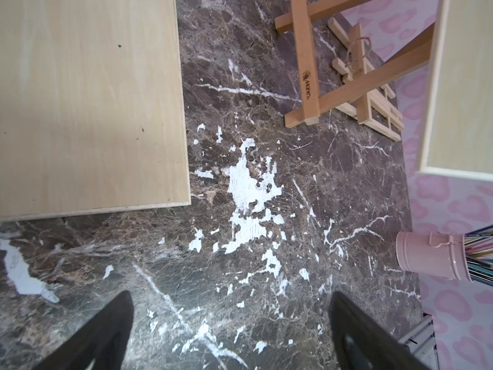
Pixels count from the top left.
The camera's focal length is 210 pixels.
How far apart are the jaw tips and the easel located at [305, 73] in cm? about 29.0 centimeters
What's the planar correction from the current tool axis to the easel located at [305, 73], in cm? right: 10.4 centimeters, then up: 8.7 centimeters
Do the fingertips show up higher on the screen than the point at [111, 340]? yes
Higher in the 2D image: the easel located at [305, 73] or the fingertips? the easel located at [305, 73]
